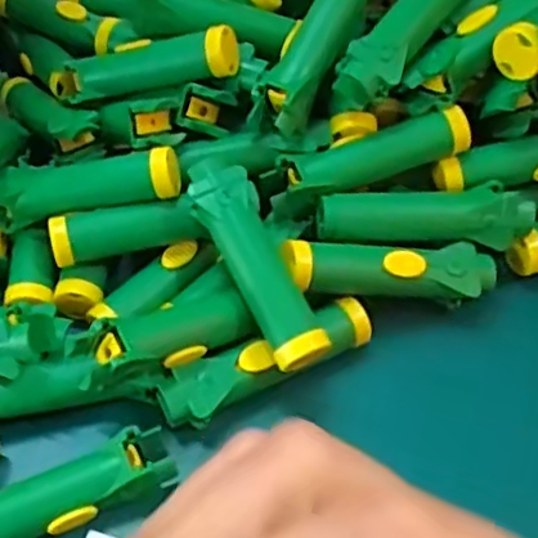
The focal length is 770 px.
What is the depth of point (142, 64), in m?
0.31
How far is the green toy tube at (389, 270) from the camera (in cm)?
28.6
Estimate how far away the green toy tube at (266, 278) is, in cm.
27.3
